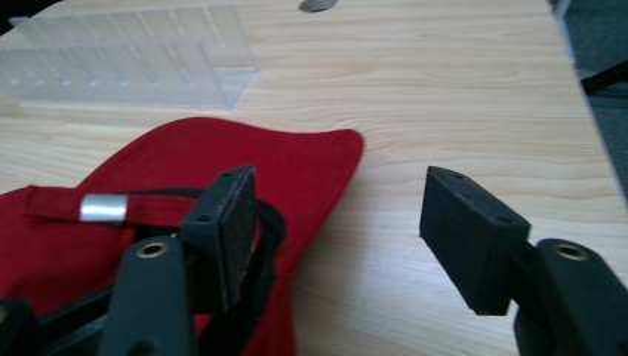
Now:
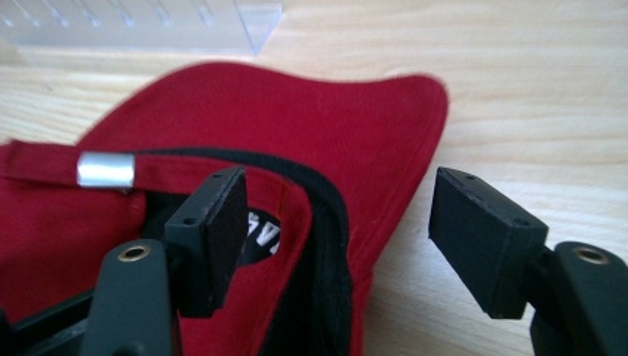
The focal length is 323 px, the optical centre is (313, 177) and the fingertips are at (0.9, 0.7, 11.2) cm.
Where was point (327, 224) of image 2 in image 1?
[273, 244]
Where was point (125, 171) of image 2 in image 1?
[119, 208]
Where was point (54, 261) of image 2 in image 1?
[59, 281]
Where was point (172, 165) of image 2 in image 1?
[158, 202]
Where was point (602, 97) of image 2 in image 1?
[493, 143]
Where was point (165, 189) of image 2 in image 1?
[151, 222]
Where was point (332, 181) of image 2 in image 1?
[281, 213]
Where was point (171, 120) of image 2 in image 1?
[156, 167]
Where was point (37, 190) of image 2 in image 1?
[48, 225]
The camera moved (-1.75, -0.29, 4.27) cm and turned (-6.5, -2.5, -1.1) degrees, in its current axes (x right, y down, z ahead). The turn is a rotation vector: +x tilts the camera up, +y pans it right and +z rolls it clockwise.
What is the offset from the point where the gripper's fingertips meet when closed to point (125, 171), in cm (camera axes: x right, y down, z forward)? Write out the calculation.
Match in image 1: (119, 208)
Lens distortion: small, but the parallax is too slight for a reliable depth
Depth by eye ~ 16.0 cm
Right of the camera = (x - centre x) * depth / focal length = (125 - 313) * 16.0 / 323 = -9.3 cm
Down from the camera = (y - centre y) * depth / focal length = (171 - 177) * 16.0 / 323 = -0.3 cm
From the fingertips = (right, down, depth) - fingertips = (-9.3, -0.3, 16.0) - (0.9, 0.7, 11.2) = (-10.2, -1.0, 4.8) cm
Is that point where the fingertips would close? no
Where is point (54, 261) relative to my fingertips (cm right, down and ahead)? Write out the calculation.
Match in image 1: (59, 281)
Lens distortion: small
Corrected for the turn = (59, 281) rotated by (6.5, 2.5, 1.1) degrees = (86, 235)
Disparity in x = 86 - 54 = 32 px
Pixels from centre = 86 - 313 = -227 px
Depth = (focal length * move right - pixels from centre * move ahead) / disparity = (323 * (-1.75) - (-227) * 4.27) / 32 = (-565.25 - (-969.29)) / 32 = 404.04 / 32 = 12.6 cm
Right of the camera = (x - centre x) * depth / focal length = (54 - 313) * 12.6 / 323 = -10.1 cm
Down from the camera = (y - centre y) * depth / focal length = (261 - 177) * 12.6 / 323 = 3.3 cm
From the fingertips = (right, down, depth) - fingertips = (-10.1, 3.3, 12.6) - (0.9, 0.7, 11.2) = (-11.0, 2.6, 1.4) cm
Is that point where the fingertips would close? no
